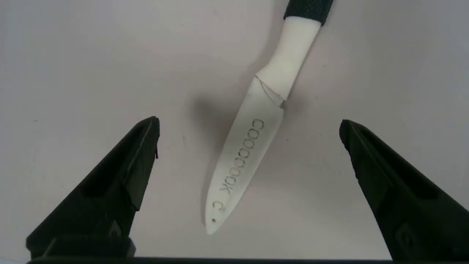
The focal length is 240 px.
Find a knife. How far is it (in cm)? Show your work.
Position in the image: (258, 120)
Endpoints: (242, 104), (281, 121)
Apparent span = √((281 − 242)² + (121 − 104)²) = 43 px
Physical span ≈ 2.8 cm
Distance = focal length × physical span / apparent span = 240 × 2.8 / 43 = 15.6 cm
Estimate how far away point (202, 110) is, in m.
0.167
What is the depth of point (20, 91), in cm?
17.3
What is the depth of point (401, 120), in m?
0.161
